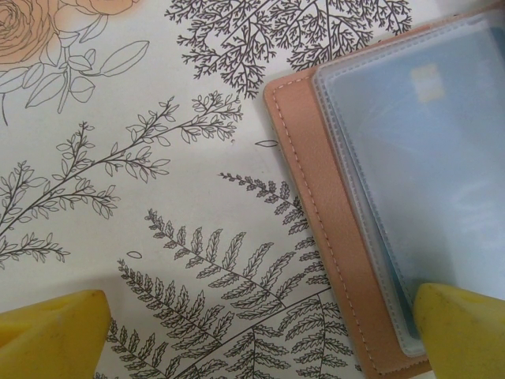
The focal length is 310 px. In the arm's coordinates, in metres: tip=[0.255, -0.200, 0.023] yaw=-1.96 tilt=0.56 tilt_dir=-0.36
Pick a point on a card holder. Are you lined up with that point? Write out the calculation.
Card holder: pixel (318, 236)
Spot straight below the gripper: (261, 295)
Gap right in the picture ≈ 0.020 m
Gap up in the picture ≈ 0.020 m
Picture right, in the arm's axes = (cos(yaw), sin(yaw)) = (cos(-1.96), sin(-1.96)) = (-0.379, -0.925)
Picture up, in the arm's axes = (-sin(yaw), cos(yaw)) = (0.925, -0.379)
Move = gap right × picture right + gap up × picture up = 0.020 × (-0.379, -0.925) + 0.020 × (0.925, -0.379) = (0.011, -0.026) m
Goal = tip + move = (0.255, -0.200) + (0.011, -0.026) = (0.266, -0.226) m
Length of the move = √(0.011² + (-0.026)²) = 0.028 m
Lined up (within 0.02 m)? 0.028 ≥ 0.02, so no
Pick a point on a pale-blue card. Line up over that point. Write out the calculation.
Pale-blue card: pixel (430, 159)
Spot straight below the gripper: (261, 295)
Gap right in the picture ≈ 0.057 m
Gap up in the picture ≈ 0.045 m
Picture right, in the arm's axes = (cos(yaw), sin(yaw)) = (cos(-1.96), sin(-1.96)) = (-0.379, -0.925)
Picture up, in the arm's axes = (-sin(yaw), cos(yaw)) = (0.925, -0.379)
Move = gap right × picture right + gap up × picture up = 0.057 × (-0.379, -0.925) + 0.045 × (0.925, -0.379) = (0.020, -0.070) m
Goal = tip + move = (0.255, -0.200) + (0.020, -0.070) = (0.275, -0.270) m
Length of the move = √(0.020² + (-0.070)²) = 0.073 m
Lined up before the move (within 0.02 m)? 0.073 ≥ 0.02, so no
